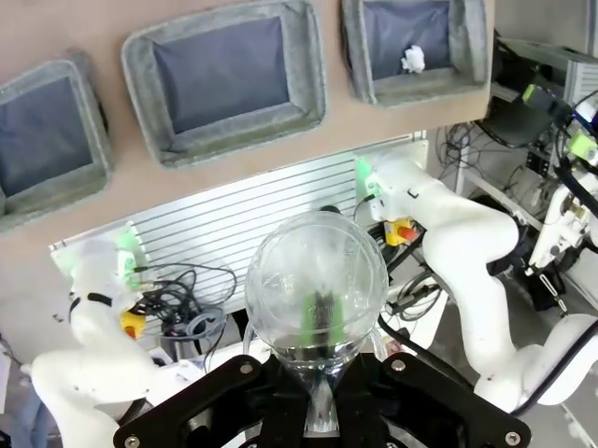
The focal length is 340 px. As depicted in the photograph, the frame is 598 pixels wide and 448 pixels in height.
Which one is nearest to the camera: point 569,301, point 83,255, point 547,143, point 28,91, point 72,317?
point 28,91

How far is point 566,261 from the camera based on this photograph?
8.605 ft

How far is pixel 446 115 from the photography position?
71.0cm

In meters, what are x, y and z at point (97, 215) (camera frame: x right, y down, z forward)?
(-0.381, -0.026, 0.552)

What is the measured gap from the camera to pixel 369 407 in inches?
3.35

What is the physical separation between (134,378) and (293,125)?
0.52 metres

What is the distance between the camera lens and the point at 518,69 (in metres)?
1.40

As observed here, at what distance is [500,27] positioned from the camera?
156.3 cm

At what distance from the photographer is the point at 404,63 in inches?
22.95

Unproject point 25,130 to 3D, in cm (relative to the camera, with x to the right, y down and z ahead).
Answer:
(-45.6, -16.3, 40.7)

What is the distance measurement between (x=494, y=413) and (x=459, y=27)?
2.319 feet

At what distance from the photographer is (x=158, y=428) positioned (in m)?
0.08

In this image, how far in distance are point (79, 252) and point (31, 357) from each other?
6.416ft

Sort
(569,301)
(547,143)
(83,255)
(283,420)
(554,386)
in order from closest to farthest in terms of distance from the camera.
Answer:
(283,420) < (554,386) < (83,255) < (547,143) < (569,301)

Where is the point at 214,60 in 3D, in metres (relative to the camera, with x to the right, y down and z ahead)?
(-0.140, -0.267, 0.479)

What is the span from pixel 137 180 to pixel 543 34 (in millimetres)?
2625

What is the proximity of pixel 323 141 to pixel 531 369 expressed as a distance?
0.60 m

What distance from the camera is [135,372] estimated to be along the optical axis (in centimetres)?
49.7

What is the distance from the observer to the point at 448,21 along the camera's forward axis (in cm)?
56.2

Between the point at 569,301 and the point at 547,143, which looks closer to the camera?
the point at 547,143

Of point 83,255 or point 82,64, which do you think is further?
point 83,255

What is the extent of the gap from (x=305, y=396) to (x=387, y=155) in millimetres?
860
